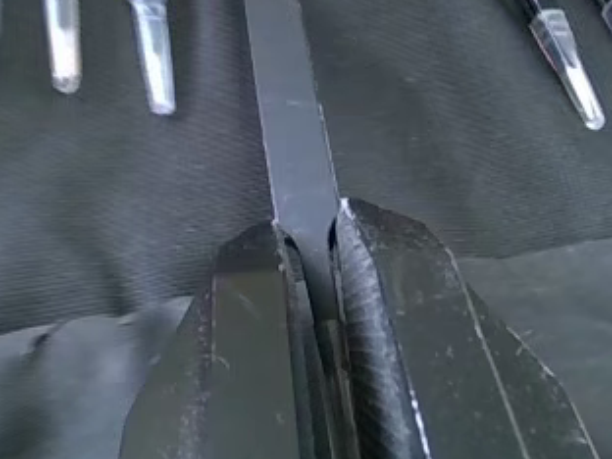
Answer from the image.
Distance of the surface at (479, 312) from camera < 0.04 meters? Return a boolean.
false
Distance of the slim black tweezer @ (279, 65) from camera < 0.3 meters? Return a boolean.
true
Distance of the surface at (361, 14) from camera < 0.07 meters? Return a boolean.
false
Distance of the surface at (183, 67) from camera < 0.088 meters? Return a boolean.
false
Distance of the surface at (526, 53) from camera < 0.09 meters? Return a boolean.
false
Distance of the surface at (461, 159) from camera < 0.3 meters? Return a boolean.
true
